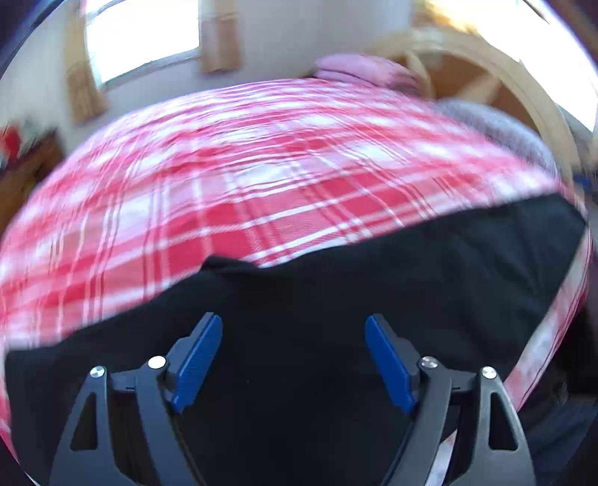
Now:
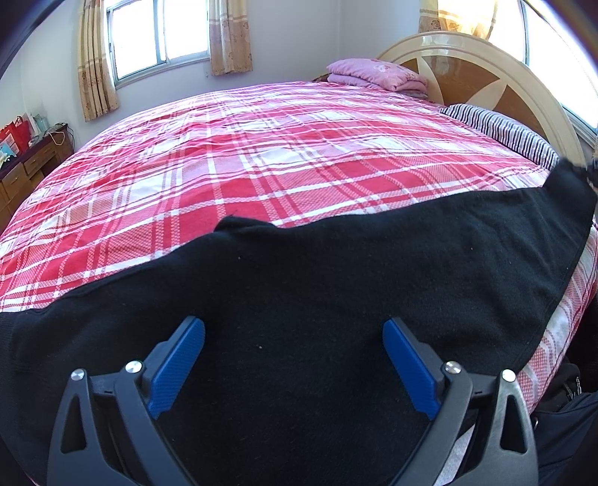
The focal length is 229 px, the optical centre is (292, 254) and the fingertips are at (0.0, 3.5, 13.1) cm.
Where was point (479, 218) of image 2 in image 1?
[463, 239]
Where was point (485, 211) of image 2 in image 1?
[470, 231]
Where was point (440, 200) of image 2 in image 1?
[424, 223]
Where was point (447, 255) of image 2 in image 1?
[427, 283]
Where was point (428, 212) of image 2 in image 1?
[409, 239]
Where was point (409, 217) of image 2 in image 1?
[389, 246]
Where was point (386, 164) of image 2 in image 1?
[372, 179]
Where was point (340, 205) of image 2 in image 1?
[322, 233]
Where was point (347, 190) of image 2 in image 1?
[330, 214]
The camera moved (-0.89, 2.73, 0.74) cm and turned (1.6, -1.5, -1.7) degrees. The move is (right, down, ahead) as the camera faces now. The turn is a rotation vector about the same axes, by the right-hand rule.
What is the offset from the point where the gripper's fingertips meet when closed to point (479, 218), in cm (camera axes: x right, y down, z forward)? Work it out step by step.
Match in image 1: (463, 239)
Lens distortion: too large to triangulate
Depth by eye ≈ 15.4 cm
Right of the camera ≈ 17.0 cm
Down from the camera ≈ -3.3 cm
Offset = (right, down, depth) - fingertips = (17.0, -3.3, 15.4) - (0.0, 3.5, 13.1) = (17.0, -6.8, 2.3) cm
Would the fingertips close on that exact spot? no
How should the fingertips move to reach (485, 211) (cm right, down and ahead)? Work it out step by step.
Match in image 1: (470, 231)
Lens distortion: too large to triangulate
Depth by eye ≈ 16.1 cm
Right of the camera ≈ 18.9 cm
Down from the camera ≈ -4.2 cm
Offset = (right, down, depth) - fingertips = (18.9, -4.2, 16.1) - (0.0, 3.5, 13.1) = (18.9, -7.7, 3.0) cm
Would the fingertips close on that exact spot? no
